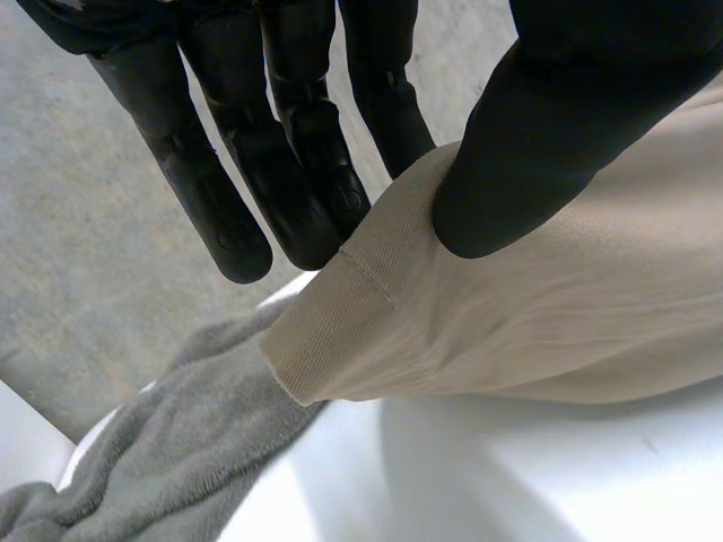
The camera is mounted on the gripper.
Question: How far is point (51, 335) to point (64, 288) in millimeters? Tell me briefly.
Answer: They're about 65 mm apart.

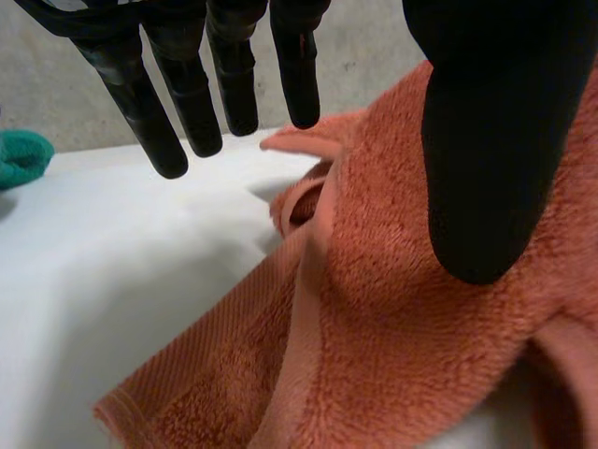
Question: How far is point (159, 300) to point (204, 295) in millimeters? Tell me briefly.
Answer: They're about 20 mm apart.

